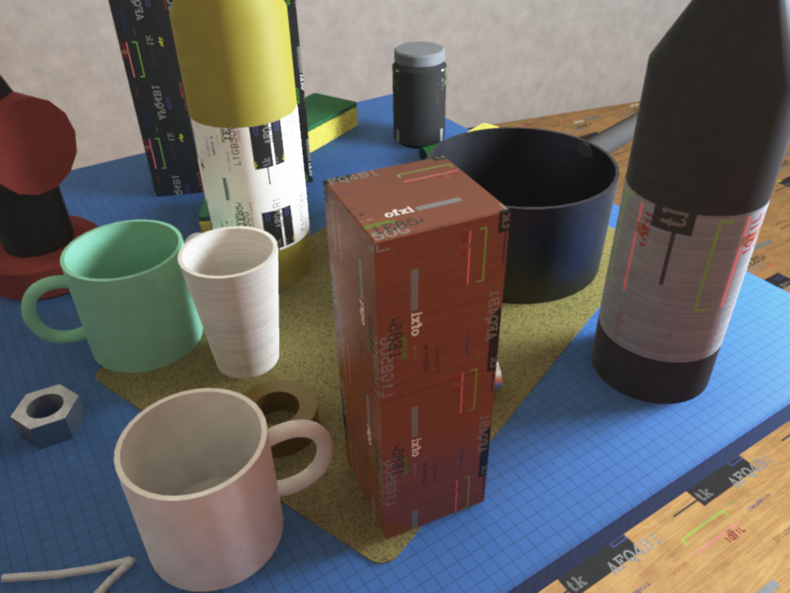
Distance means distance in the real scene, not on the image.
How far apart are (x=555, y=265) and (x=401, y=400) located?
276 millimetres

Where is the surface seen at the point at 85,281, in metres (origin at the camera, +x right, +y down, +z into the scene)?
(-0.220, -0.011, 0.489)

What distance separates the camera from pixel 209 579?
0.380 m

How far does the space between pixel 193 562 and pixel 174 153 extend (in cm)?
50.7

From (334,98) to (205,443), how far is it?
0.625m

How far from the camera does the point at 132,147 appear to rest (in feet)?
9.326

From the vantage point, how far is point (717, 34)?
36.8 cm

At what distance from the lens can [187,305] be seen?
0.540 m

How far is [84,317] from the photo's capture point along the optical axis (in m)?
0.517

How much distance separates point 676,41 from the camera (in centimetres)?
38.7

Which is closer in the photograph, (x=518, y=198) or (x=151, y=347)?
(x=151, y=347)

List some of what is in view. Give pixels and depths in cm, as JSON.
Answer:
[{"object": "mug", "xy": [202, 459], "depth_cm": 43.3}, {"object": "pot", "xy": [541, 178], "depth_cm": 70.0}]

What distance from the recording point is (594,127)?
330.9cm

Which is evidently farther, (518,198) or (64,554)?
(518,198)

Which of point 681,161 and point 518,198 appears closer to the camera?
point 681,161

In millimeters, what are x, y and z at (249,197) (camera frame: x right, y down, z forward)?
(-120, -82, 568)

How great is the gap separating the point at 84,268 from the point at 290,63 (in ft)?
0.753

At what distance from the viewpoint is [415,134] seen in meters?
0.862
